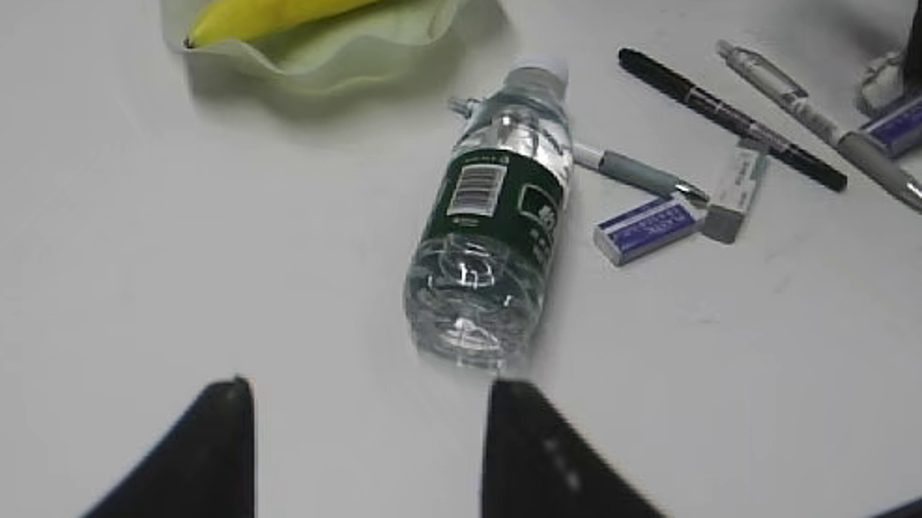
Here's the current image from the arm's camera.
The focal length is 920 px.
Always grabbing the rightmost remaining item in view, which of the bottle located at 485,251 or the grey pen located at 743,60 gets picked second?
the bottle
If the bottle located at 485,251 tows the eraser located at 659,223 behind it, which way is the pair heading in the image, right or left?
left
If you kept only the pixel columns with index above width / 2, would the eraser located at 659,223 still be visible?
yes
